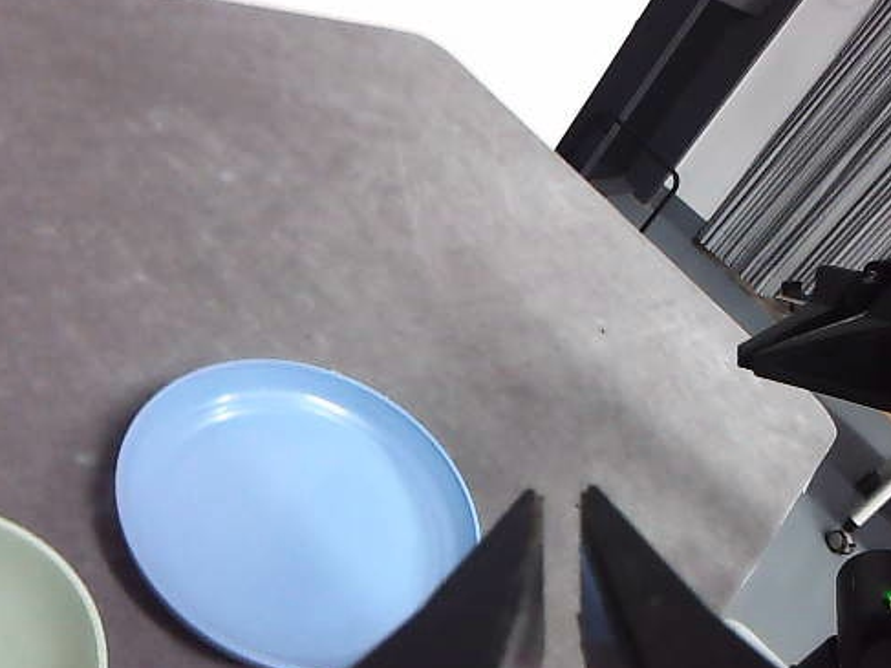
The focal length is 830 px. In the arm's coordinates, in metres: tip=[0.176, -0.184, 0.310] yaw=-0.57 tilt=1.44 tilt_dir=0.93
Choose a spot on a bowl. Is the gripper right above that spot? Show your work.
Bowl: at (19, 641)
Where the gripper would land: below the picture
Offset right in the picture ≈ -0.095 m
Offset up in the picture ≈ 0.126 m
Picture right, in the arm's axes = (cos(yaw), sin(yaw)) = (cos(-0.57), sin(-0.57)) = (0.842, -0.540)
Picture up, in the arm's axes = (-sin(yaw), cos(yaw)) = (0.540, 0.842)
Move = offset right * picture right + offset up * picture up = -0.095 * (0.842, -0.540) + 0.126 * (0.540, 0.842) = (-0.012, 0.157) m
New position = tip + move = (0.176, -0.184) + (-0.012, 0.157) = (0.164, -0.027) m
Length of the move = sqrt((-0.012)^2 + 0.157^2) = 0.157 m
Lined up (within 0.02 m)? 0.157 >= 0.02, so no
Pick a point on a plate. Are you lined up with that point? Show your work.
Plate: at (291, 506)
Where the gripper would land: below the picture
Offset right in the picture ≈ -0.019 m
Offset up in the picture ≈ 0.255 m
Picture right, in the arm's axes = (cos(yaw), sin(yaw)) = (cos(-0.57), sin(-0.57)) = (0.842, -0.540)
Picture up, in the arm's axes = (-sin(yaw), cos(yaw)) = (0.540, 0.842)
Move = offset right * picture right + offset up * picture up = -0.019 * (0.842, -0.540) + 0.255 * (0.540, 0.842) = (0.122, 0.225) m
New position = tip + move = (0.176, -0.184) + (0.122, 0.225) = (0.298, 0.041) m
Length of the move = sqrt(0.122^2 + 0.225^2) = 0.256 m
Lined up (within 0.02 m)? 0.256 >= 0.02, so no
